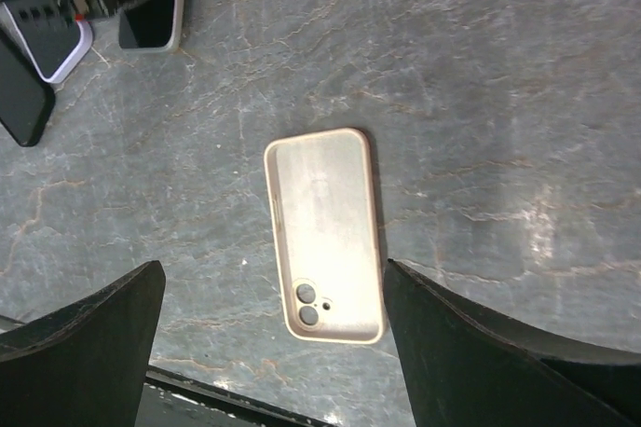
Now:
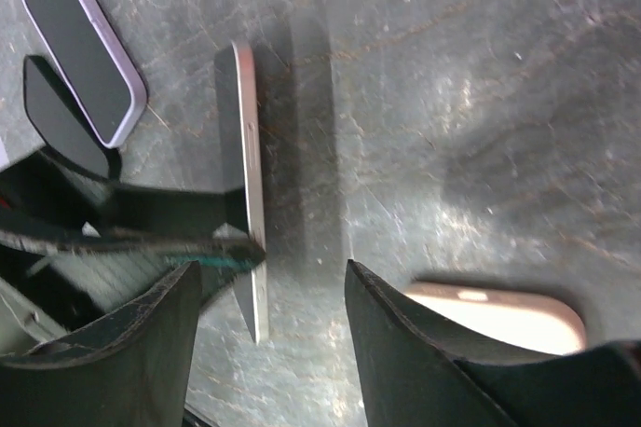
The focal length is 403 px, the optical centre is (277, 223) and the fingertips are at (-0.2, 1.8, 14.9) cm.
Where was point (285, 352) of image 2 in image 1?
[186, 238]
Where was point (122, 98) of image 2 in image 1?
[71, 36]
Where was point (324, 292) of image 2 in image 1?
[220, 171]
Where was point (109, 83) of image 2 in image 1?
[61, 26]
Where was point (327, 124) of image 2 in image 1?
[229, 44]
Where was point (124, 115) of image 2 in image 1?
[70, 51]
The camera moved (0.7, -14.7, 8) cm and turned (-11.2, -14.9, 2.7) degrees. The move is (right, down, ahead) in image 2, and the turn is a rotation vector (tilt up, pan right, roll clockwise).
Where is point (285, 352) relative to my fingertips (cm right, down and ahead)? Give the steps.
Same point in image 1: (186, 238)
Lens distortion: small
Corrected for the turn = (186, 238) rotated by (11.2, 14.9, -2.7) degrees = (291, 161)
Parallax in y = 161 − 352 = -191 px
Pixels from centre = 161 − 223 = -62 px
Depth = (focal length × move down − pixels from centre × move ahead) / parallax = (403 × (-14.7) − (-62) × 8) / (-191) = (-5924.1 − (-496)) / (-191) = -5428.1 / (-191) = 28.4 cm
Right of the camera = (x − centre x) × depth / focal length = (285 − 277) × 28.4 / 403 = 0.6 cm
Down from the camera = (y − centre y) × depth / focal length = (352 − 223) × 28.4 / 403 = 9.1 cm
From the fingertips = (right, down, depth) − fingertips = (0.6, 9.1, 28.4) − (-0.2, 1.8, 14.9) = (0.8, 7.3, 13.5) cm
Between the fingers? no
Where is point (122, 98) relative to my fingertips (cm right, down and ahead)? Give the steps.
Same point in image 1: (71, 36)
Lens distortion: small
Corrected for the turn = (71, 36) rotated by (11.2, 14.9, -2.7) degrees = (165, -37)
Parallax in y = -37 − 98 = -135 px
Pixels from centre = -37 − 223 = -260 px
Depth = (focal length × move down − pixels from centre × move ahead) / parallax = (403 × (-14.7) − (-260) × 8) / (-135) = (-5924.1 − (-2080)) / (-135) = -3844.1 / (-135) = 28.5 cm
Right of the camera = (x − centre x) × depth / focal length = (122 − 277) × 28.5 / 403 = -11.0 cm
Down from the camera = (y − centre y) × depth / focal length = (98 − 223) × 28.5 / 403 = -8.8 cm
From the fingertips = (right, down, depth) − fingertips = (-11.0, -8.8, 28.5) − (-0.2, 1.8, 14.9) = (-10.8, -10.6, 13.6) cm
Between the fingers? no
